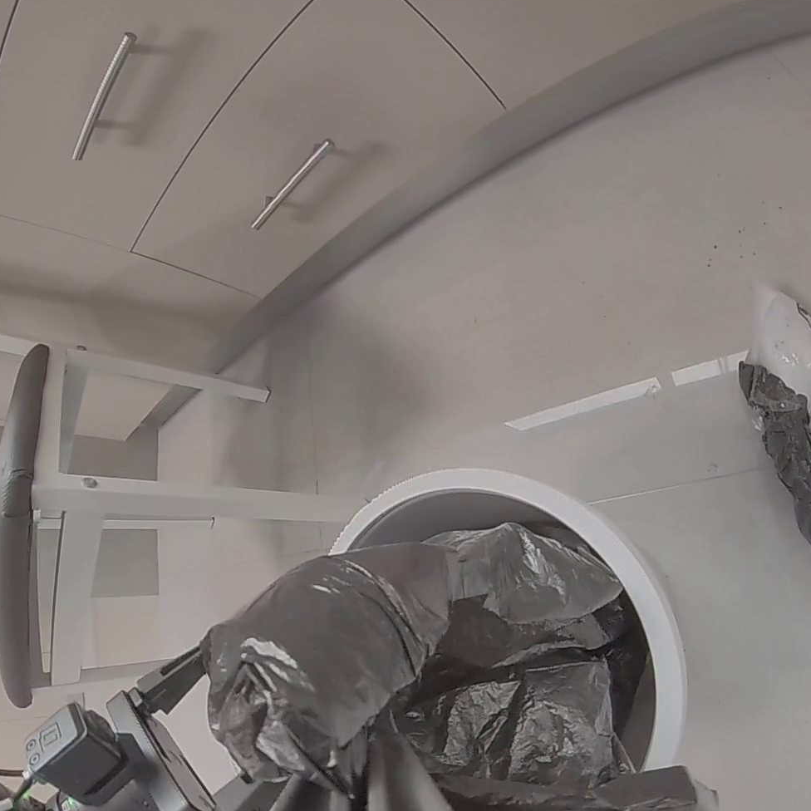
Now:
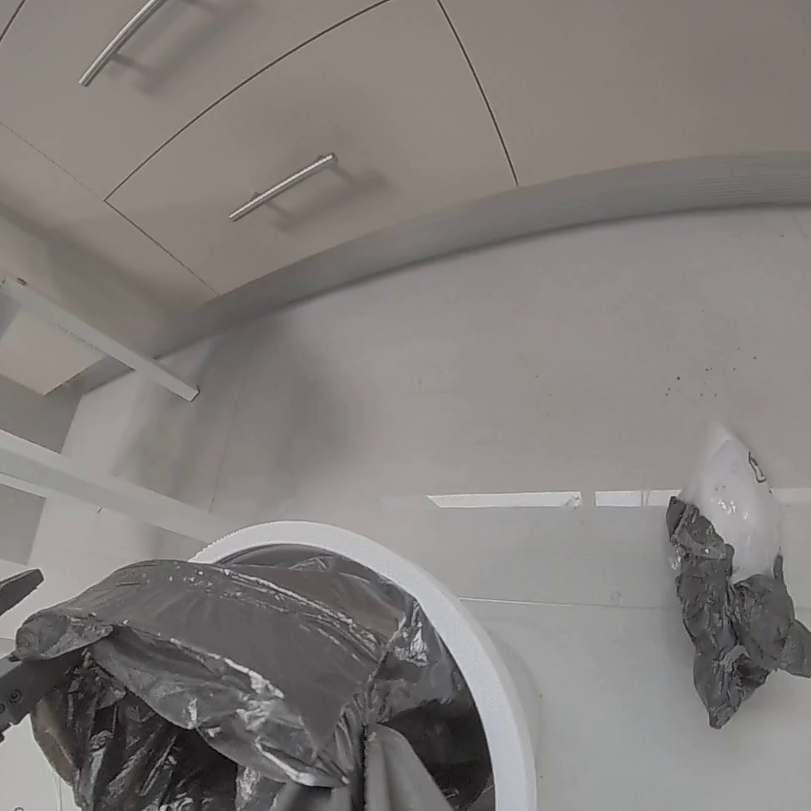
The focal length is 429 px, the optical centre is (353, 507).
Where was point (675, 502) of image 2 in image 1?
[744, 366]
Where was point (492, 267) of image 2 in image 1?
[507, 190]
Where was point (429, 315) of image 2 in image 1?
[463, 254]
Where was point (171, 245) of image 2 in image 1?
[205, 269]
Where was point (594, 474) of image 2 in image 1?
[663, 358]
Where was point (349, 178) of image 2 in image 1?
[349, 155]
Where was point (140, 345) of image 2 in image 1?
[200, 366]
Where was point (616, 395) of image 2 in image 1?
[662, 279]
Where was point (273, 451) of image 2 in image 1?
[359, 423]
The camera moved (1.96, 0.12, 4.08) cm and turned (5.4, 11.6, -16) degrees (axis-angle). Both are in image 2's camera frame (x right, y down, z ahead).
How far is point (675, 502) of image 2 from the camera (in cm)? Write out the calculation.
Same point in image 1: (744, 366)
Lens distortion: too large to triangulate
Depth by eye ≈ 29.2 cm
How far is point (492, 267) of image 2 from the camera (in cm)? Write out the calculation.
Same point in image 1: (507, 190)
Lens distortion: too large to triangulate
Depth by eye ≈ 49.6 cm
